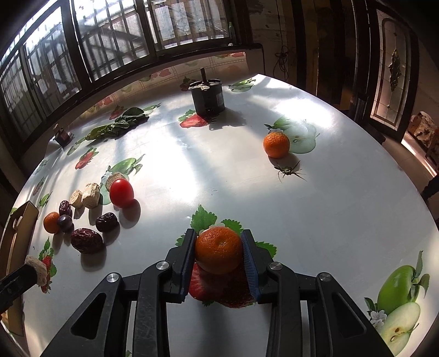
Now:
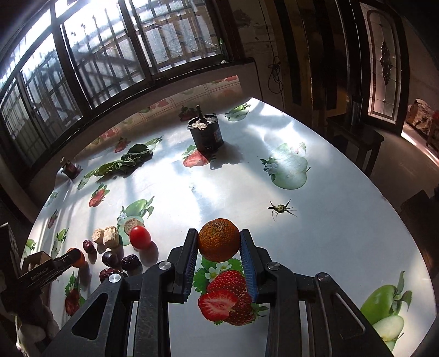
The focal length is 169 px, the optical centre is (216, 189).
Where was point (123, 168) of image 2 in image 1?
[115, 130]
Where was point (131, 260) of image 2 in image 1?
[107, 218]
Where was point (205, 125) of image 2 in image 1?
[208, 87]
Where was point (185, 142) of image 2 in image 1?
[184, 107]
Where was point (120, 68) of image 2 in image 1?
[125, 42]
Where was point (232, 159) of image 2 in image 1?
[233, 123]
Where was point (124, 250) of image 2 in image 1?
[103, 210]
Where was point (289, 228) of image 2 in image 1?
[298, 191]
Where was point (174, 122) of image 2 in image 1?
[174, 91]
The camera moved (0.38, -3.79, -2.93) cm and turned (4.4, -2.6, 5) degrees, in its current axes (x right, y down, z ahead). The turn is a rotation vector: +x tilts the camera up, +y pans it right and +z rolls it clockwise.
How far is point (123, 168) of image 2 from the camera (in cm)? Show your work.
Same point in image 1: (115, 130)
Lens distortion: too large to triangulate
Depth ≈ 36.0 cm
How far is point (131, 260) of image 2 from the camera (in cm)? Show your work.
Same point in image 1: (107, 218)
Lens distortion: too large to triangulate
Depth ≈ 18.1 cm
